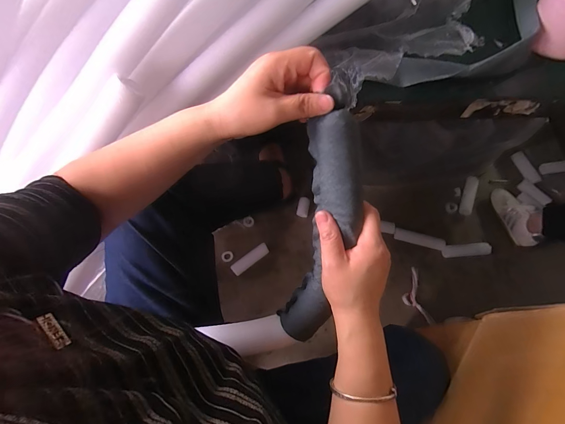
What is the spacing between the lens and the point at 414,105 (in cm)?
50.6

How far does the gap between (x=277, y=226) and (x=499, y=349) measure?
792 millimetres

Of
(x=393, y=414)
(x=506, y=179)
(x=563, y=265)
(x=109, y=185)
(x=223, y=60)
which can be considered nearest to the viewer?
(x=393, y=414)

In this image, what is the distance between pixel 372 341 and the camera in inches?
11.27

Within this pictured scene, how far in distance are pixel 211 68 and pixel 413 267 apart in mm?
941

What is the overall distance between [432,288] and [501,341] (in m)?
0.598

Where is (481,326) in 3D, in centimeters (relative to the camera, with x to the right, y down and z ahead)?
(37.0, 21.3, 54.4)

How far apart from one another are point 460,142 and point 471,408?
0.759 m

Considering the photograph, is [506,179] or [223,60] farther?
[506,179]

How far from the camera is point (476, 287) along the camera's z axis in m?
1.013

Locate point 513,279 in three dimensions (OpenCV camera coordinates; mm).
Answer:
(795, 234, 1007)

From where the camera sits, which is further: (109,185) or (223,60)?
(223,60)

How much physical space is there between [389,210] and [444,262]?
0.267m

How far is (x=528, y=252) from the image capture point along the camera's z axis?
1.028 m

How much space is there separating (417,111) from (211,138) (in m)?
0.406

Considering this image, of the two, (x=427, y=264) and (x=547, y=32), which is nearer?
(x=547, y=32)

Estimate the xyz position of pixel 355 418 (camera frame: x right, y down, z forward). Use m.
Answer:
(0.068, 0.194, 0.274)

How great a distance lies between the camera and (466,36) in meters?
0.515

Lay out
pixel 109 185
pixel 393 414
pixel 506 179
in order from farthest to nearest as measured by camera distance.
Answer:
pixel 506 179 → pixel 109 185 → pixel 393 414

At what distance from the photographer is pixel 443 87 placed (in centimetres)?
47.9

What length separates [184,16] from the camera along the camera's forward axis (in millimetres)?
393

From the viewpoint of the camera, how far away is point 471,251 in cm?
103.9

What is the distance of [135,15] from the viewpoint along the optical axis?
37.6 cm
